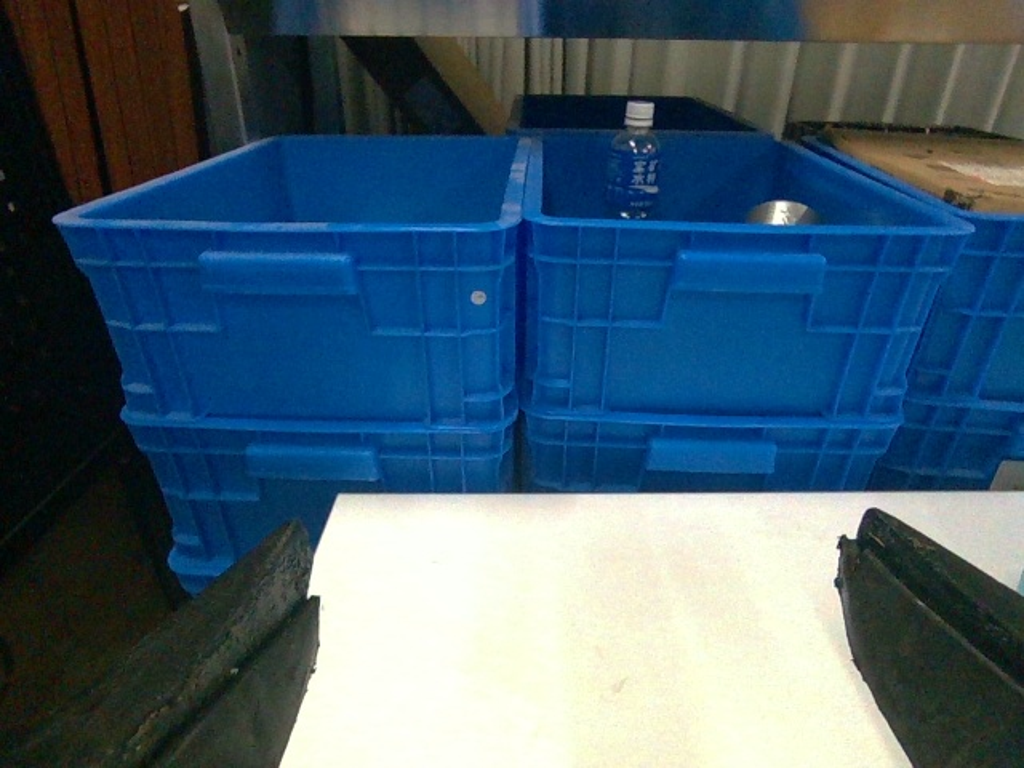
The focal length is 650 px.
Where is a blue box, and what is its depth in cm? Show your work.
Location: (296, 276)
Edges: (88, 277), (513, 281)
Apparent size = √((513 - 88)² + (281 - 277)²) = 425 px
Physical size ≈ 29.7 cm
Depth = focal length · physical size / apparent size = 650 · 29.7 / 425 = 45.4 cm
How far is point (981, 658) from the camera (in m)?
0.07
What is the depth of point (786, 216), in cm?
63.2
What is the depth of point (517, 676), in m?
0.37
